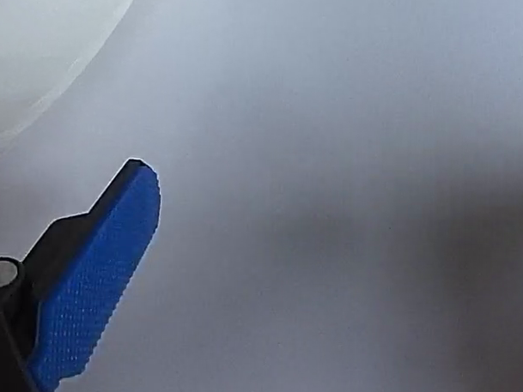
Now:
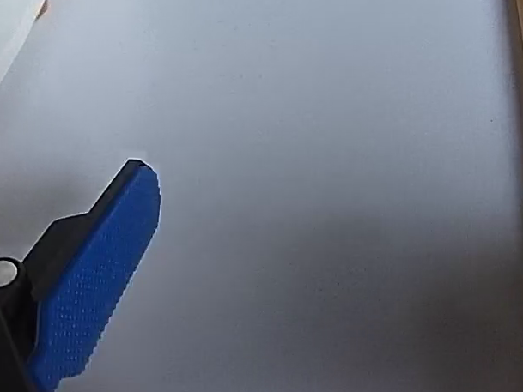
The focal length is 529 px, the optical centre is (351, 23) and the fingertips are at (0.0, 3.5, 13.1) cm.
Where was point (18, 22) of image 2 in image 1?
[119, 3]
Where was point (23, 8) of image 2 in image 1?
out of view
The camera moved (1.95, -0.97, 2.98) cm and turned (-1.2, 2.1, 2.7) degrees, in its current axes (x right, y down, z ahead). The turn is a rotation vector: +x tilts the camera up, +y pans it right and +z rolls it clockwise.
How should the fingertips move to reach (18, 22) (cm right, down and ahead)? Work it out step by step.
Match in image 1: (119, 3)
Lens distortion: too large to triangulate
Estimated depth ≈ 13.9 cm
Right of the camera ≈ -10.2 cm
Down from the camera ≈ 0.0 cm
From the fingertips = (right, down, depth) - fingertips = (-10.2, 0.0, 13.9) - (0.0, 3.5, 13.1) = (-10.2, -3.5, 0.8) cm
Between the fingers? no
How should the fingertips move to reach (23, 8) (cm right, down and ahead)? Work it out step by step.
Match in image 1: out of view, so can't triangulate
Estimated depth ≈ 14.0 cm
Right of the camera ≈ -10.1 cm
Down from the camera ≈ -0.5 cm
From the fingertips = (right, down, depth) - fingertips = (-10.1, -0.5, 14.0) - (0.0, 3.5, 13.1) = (-10.1, -4.0, 0.9) cm
Between the fingers? no
